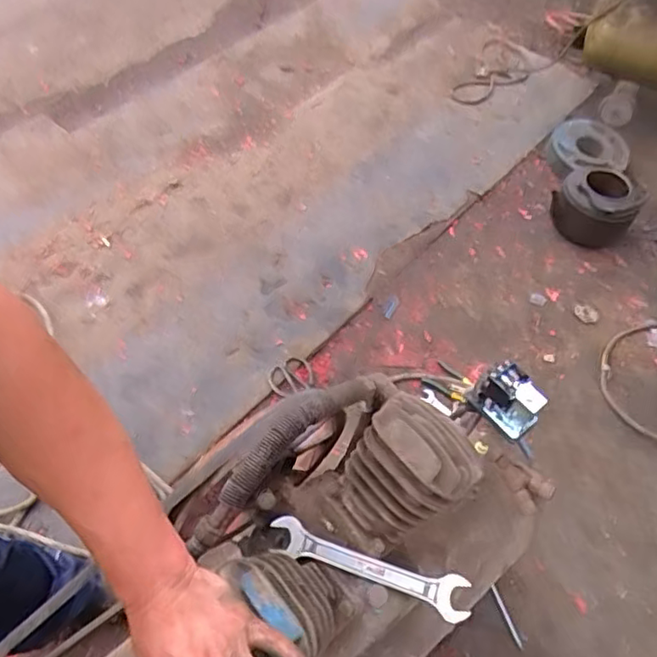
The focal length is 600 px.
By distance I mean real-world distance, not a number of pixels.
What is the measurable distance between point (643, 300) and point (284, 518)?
138.4 cm

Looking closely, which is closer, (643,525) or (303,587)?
(303,587)

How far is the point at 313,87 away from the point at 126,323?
1167 mm

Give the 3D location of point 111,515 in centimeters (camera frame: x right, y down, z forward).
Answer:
(-16.3, 14.0, 44.9)

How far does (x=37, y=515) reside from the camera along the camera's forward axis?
4.003ft

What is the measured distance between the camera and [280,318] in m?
1.526

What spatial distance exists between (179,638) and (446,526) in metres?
0.502

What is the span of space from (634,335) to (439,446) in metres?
1.211

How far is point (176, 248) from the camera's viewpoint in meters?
1.662

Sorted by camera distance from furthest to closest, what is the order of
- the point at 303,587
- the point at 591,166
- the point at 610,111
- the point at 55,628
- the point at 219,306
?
the point at 610,111, the point at 591,166, the point at 219,306, the point at 55,628, the point at 303,587

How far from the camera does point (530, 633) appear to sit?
3.824ft

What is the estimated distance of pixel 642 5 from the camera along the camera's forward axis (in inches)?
67.87

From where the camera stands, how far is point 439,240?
5.475 feet

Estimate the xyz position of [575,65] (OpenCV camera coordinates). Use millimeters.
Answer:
(877, -931, 2124)

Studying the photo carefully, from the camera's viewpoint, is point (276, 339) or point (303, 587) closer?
point (303, 587)

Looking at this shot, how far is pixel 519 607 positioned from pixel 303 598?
81.7 cm

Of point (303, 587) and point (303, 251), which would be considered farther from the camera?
point (303, 251)

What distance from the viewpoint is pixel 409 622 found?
828mm

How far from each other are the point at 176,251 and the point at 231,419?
0.551m

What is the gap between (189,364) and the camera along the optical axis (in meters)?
1.456

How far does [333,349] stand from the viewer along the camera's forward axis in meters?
1.511

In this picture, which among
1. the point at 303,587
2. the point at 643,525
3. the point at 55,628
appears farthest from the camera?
the point at 643,525

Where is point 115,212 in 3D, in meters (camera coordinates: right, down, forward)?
(-0.617, -0.335, 1.732)
